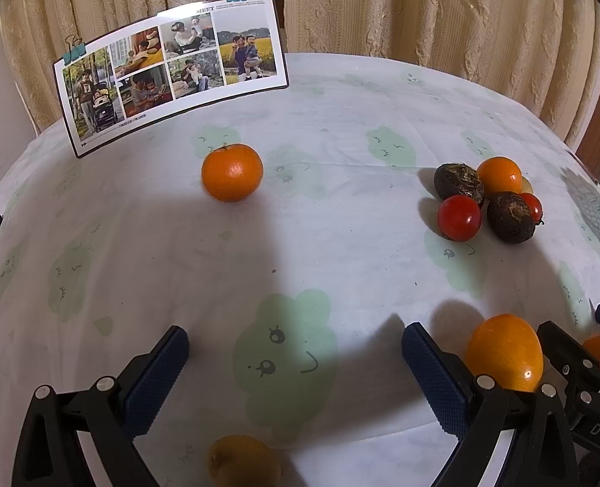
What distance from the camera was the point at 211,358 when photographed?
10.4cm

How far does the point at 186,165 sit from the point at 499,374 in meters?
0.24

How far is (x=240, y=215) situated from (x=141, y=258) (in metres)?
0.07

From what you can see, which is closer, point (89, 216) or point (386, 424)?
point (386, 424)

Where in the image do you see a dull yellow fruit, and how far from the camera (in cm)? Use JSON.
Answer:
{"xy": [243, 467], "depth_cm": 6.1}

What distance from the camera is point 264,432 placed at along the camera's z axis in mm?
85

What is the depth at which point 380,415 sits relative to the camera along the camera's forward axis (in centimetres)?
8.9

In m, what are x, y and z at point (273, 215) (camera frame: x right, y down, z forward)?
(-0.016, -0.017, 0.158)

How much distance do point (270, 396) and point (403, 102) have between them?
33.9cm

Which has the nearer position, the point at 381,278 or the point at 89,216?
the point at 381,278

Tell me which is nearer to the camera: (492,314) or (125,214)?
(492,314)

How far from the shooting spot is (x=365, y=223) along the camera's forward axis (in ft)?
0.51

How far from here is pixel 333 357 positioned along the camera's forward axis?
4.17 inches

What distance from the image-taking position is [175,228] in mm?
152

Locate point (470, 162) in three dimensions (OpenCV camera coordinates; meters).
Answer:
(0.164, -0.079, 0.205)

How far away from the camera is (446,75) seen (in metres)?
0.36

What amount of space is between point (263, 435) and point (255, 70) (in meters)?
0.35

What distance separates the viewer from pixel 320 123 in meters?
0.23
